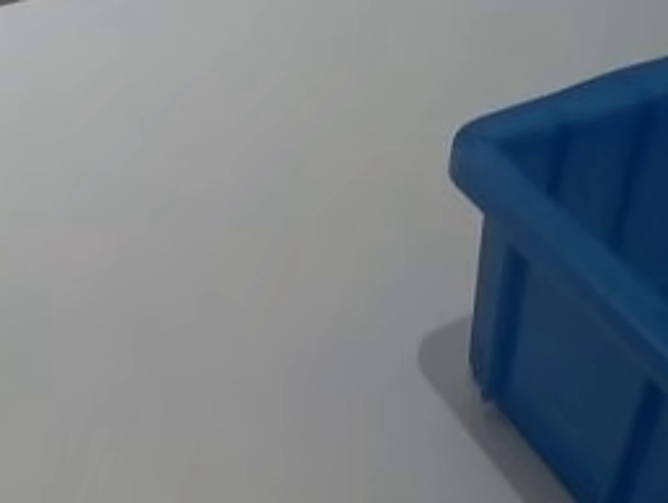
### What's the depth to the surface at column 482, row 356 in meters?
~0.262 m

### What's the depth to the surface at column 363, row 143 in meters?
~0.345 m

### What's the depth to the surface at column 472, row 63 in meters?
~0.386 m

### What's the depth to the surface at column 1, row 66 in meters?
~0.371 m

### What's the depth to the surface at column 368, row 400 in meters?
~0.266 m

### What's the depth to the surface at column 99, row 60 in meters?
~0.377 m

